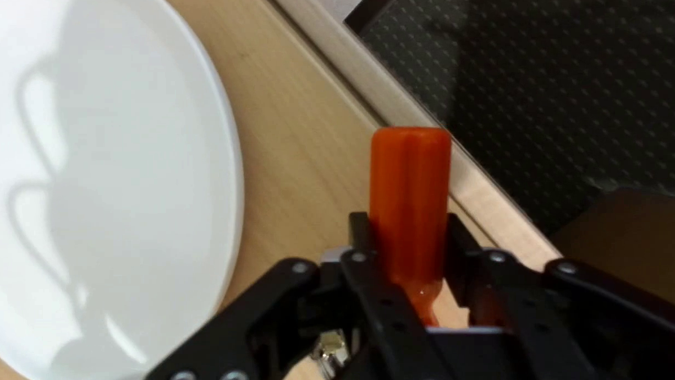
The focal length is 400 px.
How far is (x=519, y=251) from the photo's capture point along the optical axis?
195 millimetres

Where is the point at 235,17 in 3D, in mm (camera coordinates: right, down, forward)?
(-52, -88, 206)

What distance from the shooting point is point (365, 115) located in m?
0.19

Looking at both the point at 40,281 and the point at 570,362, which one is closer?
the point at 570,362

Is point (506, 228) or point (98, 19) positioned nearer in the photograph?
point (506, 228)

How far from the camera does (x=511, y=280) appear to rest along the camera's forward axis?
115 mm

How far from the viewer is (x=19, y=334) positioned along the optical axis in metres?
0.29

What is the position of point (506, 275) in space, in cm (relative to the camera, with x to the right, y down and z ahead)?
(5.0, 2.5, 12.0)

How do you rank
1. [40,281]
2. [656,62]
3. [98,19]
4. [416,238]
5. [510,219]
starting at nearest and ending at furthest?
[416,238]
[510,219]
[98,19]
[40,281]
[656,62]

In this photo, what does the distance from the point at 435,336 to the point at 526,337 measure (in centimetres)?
1.9

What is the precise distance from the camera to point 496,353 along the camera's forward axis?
0.09 metres

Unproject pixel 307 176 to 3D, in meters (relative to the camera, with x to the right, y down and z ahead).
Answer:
(-0.015, -0.007, 0.197)

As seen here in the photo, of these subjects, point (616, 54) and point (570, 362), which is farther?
point (616, 54)

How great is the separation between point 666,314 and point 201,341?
11.2cm

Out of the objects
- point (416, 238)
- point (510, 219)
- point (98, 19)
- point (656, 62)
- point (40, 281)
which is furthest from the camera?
point (656, 62)

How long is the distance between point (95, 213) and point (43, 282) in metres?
0.07

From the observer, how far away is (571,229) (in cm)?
69.5

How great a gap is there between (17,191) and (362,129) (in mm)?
242

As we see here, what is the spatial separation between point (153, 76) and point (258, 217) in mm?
94

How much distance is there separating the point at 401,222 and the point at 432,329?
0.06m

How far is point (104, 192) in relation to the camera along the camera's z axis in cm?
24.2

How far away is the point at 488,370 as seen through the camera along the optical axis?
84mm

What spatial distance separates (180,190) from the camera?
0.22m
